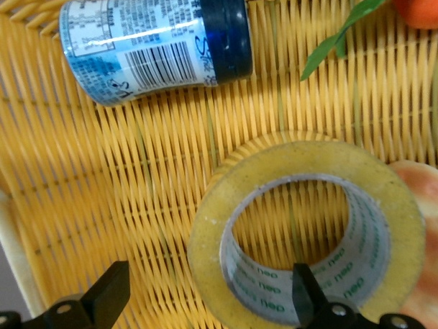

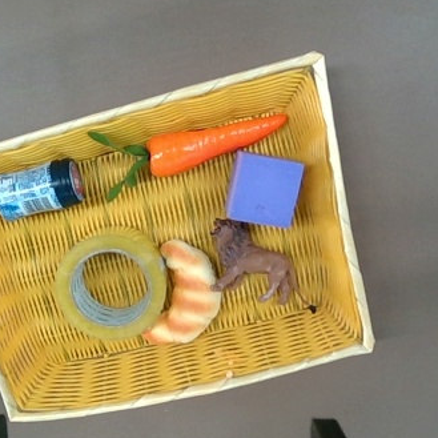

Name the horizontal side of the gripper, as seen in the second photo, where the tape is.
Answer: left
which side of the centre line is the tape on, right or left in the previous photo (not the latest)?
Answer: right
